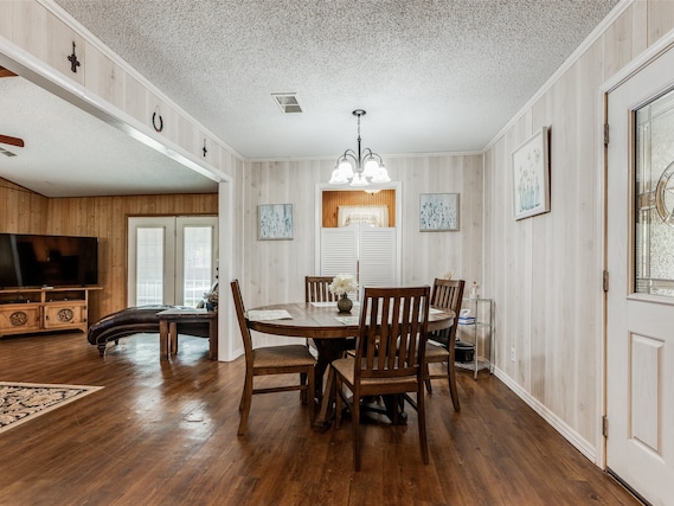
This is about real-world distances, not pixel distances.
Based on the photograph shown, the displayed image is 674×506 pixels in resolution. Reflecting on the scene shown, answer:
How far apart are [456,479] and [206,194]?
602 cm

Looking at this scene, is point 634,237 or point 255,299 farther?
point 255,299

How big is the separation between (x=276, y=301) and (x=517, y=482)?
339cm

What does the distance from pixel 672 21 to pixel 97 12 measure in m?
2.68

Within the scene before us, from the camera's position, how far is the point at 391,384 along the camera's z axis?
7.24 feet

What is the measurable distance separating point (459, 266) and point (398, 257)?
714mm

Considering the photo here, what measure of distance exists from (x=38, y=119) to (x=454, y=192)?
4.79 m

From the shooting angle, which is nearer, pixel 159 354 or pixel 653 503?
pixel 653 503

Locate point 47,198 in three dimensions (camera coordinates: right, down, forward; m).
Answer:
(-5.34, -1.01, 6.98)

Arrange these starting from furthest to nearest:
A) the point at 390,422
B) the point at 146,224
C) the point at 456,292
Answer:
the point at 146,224 > the point at 456,292 > the point at 390,422

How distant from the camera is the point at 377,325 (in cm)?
221

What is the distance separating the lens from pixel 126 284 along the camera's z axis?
22.3ft

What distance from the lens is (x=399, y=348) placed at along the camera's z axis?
2205 mm

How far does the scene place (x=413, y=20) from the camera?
2.09m

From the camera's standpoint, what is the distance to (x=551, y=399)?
274 cm

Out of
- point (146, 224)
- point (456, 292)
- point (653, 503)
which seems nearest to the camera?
point (653, 503)

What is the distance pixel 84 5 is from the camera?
1920 millimetres

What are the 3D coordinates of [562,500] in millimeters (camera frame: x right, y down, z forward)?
(1042, 1148, 1827)

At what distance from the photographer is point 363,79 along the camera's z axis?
109 inches

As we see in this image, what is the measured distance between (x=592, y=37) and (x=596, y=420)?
7.05 ft

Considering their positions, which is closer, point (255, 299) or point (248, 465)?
point (248, 465)

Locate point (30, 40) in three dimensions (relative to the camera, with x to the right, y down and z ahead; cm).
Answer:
(-143, -99, 176)

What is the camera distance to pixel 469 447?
2363 millimetres
